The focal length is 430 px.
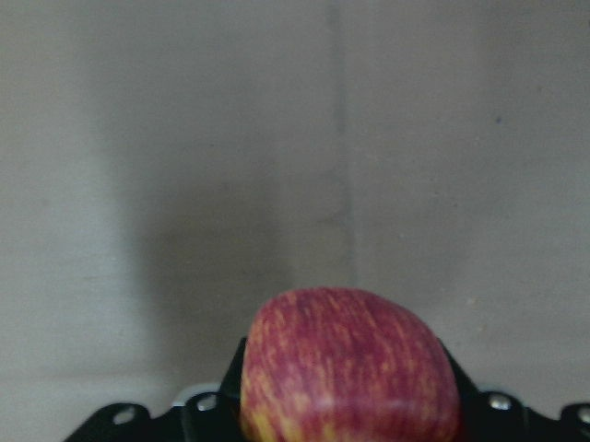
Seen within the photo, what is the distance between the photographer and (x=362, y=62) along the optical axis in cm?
17.8

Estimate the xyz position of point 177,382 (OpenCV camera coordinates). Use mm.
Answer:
(-63, 82, 217)

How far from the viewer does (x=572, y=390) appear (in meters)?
0.21

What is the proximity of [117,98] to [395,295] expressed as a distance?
152 mm

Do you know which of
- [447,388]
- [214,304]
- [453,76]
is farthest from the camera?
[214,304]

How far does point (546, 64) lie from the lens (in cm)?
17.6

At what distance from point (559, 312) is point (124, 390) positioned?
216mm

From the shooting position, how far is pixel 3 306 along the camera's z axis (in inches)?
8.30

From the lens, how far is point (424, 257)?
7.74 inches

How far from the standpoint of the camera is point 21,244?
20.3cm

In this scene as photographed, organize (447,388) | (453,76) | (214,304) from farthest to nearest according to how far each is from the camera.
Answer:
(214,304) > (453,76) > (447,388)

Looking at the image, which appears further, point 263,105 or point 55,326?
point 55,326

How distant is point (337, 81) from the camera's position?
7.09 inches

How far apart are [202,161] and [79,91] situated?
6.0cm

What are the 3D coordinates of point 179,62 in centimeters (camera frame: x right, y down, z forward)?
(-5.2, -6.7, 18.1)

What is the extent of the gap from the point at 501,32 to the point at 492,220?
0.257 ft

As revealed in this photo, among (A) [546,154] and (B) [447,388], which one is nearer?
(B) [447,388]

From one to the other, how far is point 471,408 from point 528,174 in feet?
0.39

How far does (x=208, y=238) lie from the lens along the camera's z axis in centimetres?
19.9

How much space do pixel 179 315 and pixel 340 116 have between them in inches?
4.74

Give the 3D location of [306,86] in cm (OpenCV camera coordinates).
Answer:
(0.2, -5.6, 18.1)

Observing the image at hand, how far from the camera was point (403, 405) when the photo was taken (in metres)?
0.10
